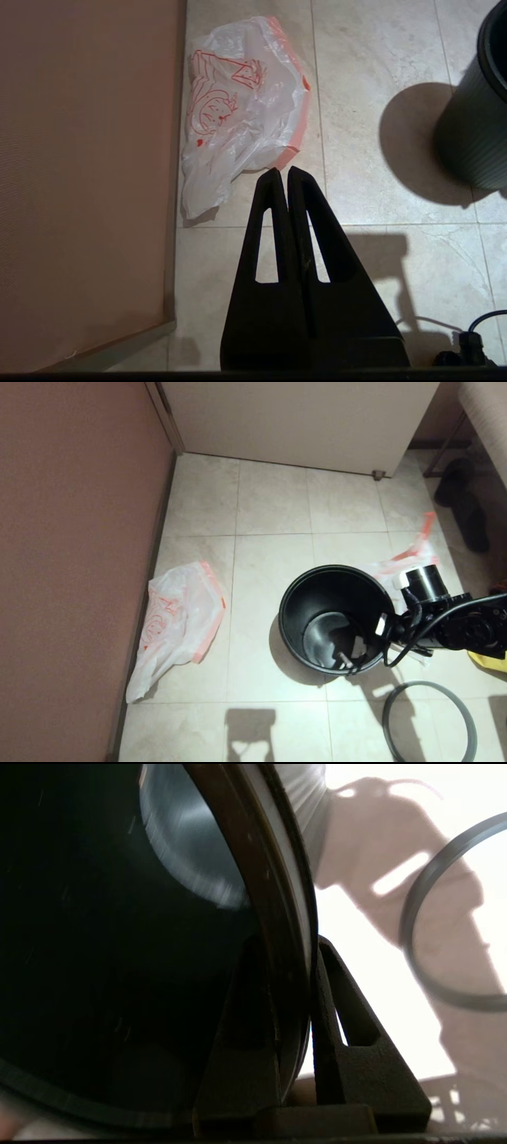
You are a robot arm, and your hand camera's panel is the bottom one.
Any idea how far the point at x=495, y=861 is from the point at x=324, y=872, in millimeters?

186 millimeters

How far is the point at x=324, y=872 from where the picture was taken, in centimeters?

40 centimeters

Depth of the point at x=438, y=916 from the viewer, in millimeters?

408 millimeters

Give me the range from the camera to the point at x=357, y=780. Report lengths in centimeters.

35 centimeters

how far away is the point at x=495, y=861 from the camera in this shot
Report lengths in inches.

14 inches

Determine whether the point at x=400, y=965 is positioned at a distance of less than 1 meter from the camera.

Yes

